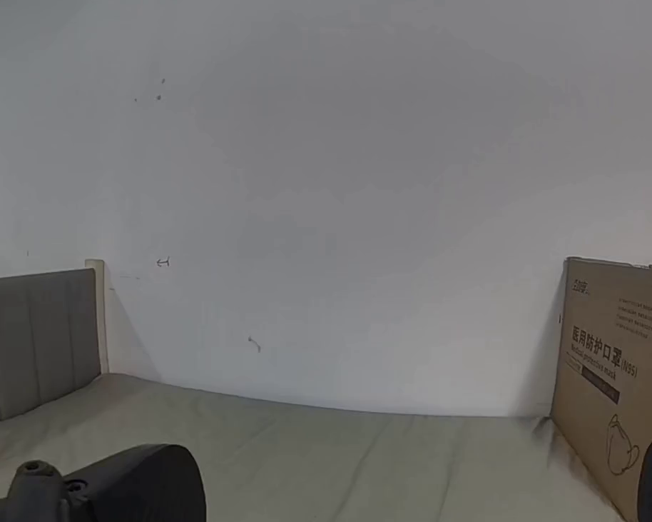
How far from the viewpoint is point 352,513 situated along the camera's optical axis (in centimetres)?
66.7

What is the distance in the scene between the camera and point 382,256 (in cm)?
115.6

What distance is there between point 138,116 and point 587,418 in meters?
1.658

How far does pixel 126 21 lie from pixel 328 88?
0.921 metres

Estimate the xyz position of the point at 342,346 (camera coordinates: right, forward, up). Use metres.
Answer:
(0.043, 1.192, -0.253)

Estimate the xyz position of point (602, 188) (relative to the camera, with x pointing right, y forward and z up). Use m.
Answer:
(0.814, 1.002, 0.220)

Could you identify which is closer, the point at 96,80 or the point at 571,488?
the point at 571,488

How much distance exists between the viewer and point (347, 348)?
3.901ft

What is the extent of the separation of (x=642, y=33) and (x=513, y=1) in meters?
0.471

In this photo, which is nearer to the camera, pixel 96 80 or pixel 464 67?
pixel 464 67

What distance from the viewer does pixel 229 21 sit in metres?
1.229

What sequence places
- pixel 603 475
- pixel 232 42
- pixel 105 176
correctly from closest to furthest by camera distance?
pixel 603 475
pixel 232 42
pixel 105 176

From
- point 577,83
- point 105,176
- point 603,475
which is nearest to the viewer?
point 603,475

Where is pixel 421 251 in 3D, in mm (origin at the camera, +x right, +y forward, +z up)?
(272, 1132, 29)

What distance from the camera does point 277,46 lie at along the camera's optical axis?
3.928ft

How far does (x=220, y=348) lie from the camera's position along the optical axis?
1.272 m

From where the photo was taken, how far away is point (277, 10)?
1194 millimetres

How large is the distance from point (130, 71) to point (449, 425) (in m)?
1.596

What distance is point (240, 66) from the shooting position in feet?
4.016

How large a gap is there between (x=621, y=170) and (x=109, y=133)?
1.738 metres

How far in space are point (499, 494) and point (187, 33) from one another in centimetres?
163.7

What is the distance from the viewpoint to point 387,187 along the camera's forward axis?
1.144m

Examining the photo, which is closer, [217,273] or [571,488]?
[571,488]
